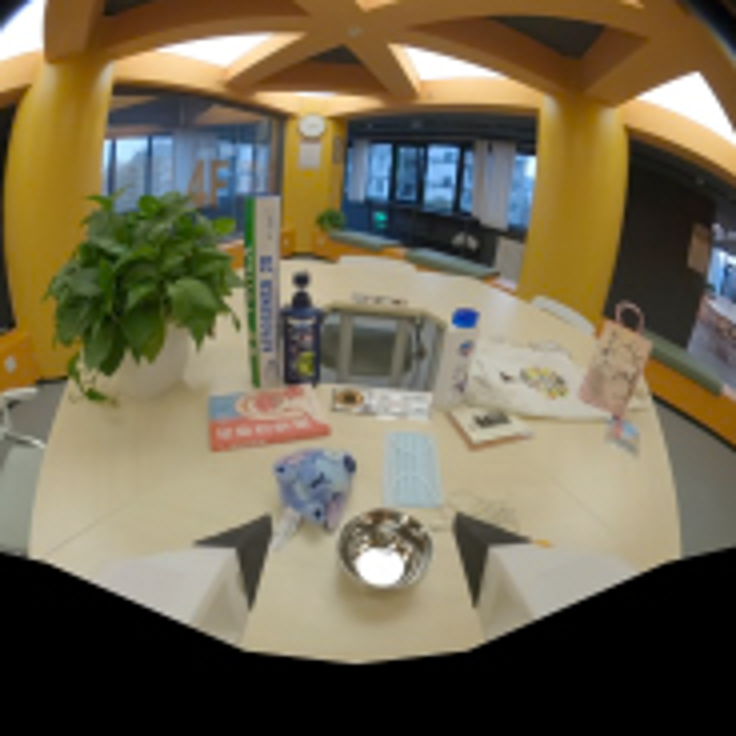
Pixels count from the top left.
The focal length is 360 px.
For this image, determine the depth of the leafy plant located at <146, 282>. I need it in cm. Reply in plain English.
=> The estimated depth of the leafy plant located at <146, 282> from the camera is 43.3 centimeters.
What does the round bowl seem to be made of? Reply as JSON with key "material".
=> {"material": "metal"}
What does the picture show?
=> A pale table in a room with yellow columns holds a potted plant, books, bottles, a face mask, bags and a shiny bowl.
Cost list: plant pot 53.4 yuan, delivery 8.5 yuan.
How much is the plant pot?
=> The plant pot costs 53.4 yuan.
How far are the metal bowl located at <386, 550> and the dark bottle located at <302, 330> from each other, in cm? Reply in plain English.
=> Going straight from the metal bowl located at <386, 550> to the dark bottle located at <302, 330> covers 42.4 centimeters.
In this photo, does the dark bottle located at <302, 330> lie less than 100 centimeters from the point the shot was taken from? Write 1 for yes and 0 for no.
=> 1
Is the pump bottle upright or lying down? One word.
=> Upright
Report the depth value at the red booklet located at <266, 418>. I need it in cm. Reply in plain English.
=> The range from the camera to the red booklet located at <266, 418> is 60.7 centimeters.
